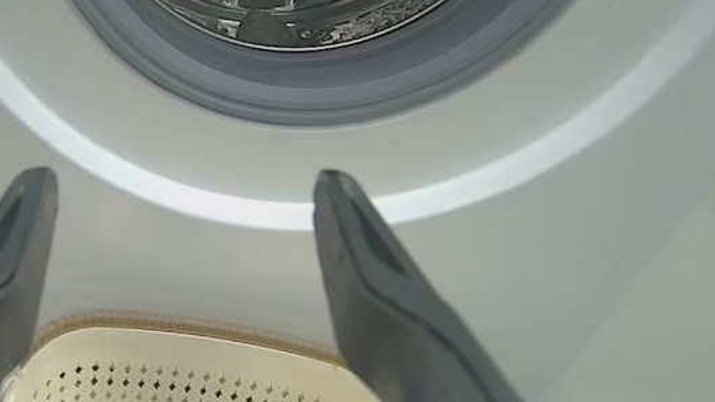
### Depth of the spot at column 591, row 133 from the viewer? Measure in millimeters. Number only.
479

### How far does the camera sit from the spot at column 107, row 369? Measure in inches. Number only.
19.9

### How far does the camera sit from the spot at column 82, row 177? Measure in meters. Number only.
0.444

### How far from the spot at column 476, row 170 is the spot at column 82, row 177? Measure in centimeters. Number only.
27.9

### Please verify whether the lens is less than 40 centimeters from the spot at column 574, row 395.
No

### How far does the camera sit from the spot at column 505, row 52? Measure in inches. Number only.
17.7

